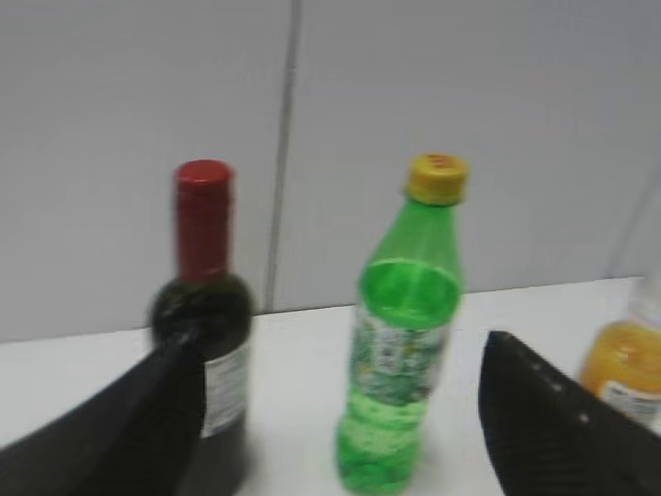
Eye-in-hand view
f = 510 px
What depth does the camera see pixel <601, 186> at? In mm, please. Answer in a sentence. Answer: The scene depth at pixel <601, 186> is 557 mm.
What's the extra depth of pixel <477, 350> beyond pixel <213, 76>? In mm, please. Answer in a sentence. Answer: Pixel <477, 350> is farther from the camera than pixel <213, 76> by 98 mm.
Straight-line distance, pixel <601, 186> to pixel <434, 54>? In mm, please. Answer in a sentence. Answer: Measured in 3D, the distance from pixel <601, 186> to pixel <434, 54> is 267 mm.
Tell me how far into the scene pixel <264, 445> sits, measured from the camera. In mm, please. Answer in a sentence. Answer: Measured from the camera, pixel <264, 445> is 380 mm away.
Compute the depth of pixel <434, 54> in camera coordinates. In mm, please. Answer in a sentence. Answer: Measured from the camera, pixel <434, 54> is 422 mm away.
